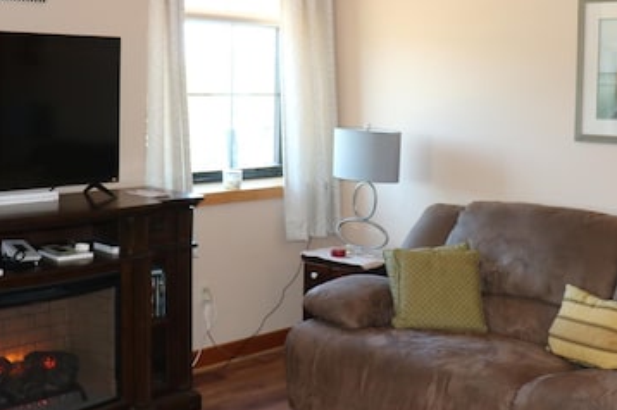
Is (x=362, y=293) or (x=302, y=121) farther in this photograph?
(x=302, y=121)

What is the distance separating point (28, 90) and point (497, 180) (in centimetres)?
235

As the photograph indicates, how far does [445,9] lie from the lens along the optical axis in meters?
4.87

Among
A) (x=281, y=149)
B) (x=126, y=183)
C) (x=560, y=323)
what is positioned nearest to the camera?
(x=560, y=323)

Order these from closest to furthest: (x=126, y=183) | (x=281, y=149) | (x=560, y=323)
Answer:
(x=560, y=323) < (x=126, y=183) < (x=281, y=149)

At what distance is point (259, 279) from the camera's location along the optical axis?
5165mm

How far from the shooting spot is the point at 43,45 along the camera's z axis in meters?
3.83

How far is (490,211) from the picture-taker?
4.35 meters

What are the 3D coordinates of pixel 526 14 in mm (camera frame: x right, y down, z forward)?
(1078, -942, 4528)

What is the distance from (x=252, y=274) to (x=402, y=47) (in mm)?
1511

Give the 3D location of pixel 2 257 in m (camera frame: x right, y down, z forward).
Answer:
(-1.24, 0.21, 3.75)

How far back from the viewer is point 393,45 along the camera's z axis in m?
5.14

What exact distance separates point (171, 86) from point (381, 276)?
138 centimetres

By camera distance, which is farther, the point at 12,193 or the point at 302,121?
the point at 302,121

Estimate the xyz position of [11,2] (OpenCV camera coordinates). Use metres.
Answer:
(-1.29, -0.88, 3.99)

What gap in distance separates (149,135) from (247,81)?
0.81 m

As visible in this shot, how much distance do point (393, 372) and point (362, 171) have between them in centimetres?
126

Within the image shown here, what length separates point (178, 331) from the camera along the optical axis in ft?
14.0

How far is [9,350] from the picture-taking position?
146 inches

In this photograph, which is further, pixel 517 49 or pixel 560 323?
pixel 517 49

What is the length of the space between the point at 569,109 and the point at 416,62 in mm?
959

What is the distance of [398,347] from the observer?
12.6 feet

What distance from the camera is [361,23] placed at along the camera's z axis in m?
5.28
